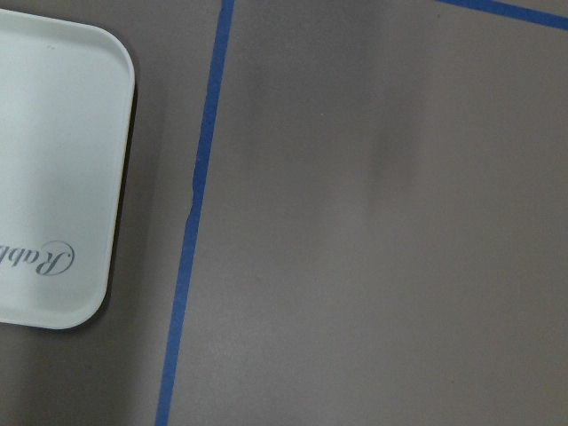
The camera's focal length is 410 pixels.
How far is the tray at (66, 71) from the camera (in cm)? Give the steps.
Actual span: about 22.7 cm
Edges: (67, 22), (67, 327)
Span in the image = 327 - 22 = 305 px
Distance from the camera = focal length * actual span / span in the image = 410 * 22.7 / 305 = 30.5 cm
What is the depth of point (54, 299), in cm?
31.4
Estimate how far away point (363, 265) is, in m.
0.33
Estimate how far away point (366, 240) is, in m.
0.33
